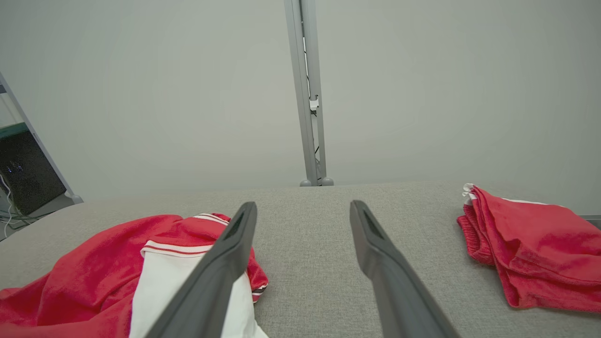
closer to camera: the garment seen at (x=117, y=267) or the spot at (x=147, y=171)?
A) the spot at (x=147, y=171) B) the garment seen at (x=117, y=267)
B) the garment seen at (x=117, y=267)
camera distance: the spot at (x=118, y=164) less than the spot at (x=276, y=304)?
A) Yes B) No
B) No
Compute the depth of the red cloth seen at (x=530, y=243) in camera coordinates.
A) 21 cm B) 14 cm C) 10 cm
A) 21 cm
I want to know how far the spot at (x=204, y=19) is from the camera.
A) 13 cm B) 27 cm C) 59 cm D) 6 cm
C) 59 cm
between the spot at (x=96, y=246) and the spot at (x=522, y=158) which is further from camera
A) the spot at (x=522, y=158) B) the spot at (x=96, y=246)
A) the spot at (x=522, y=158)
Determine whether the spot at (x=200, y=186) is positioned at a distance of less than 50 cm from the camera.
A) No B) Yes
A) No
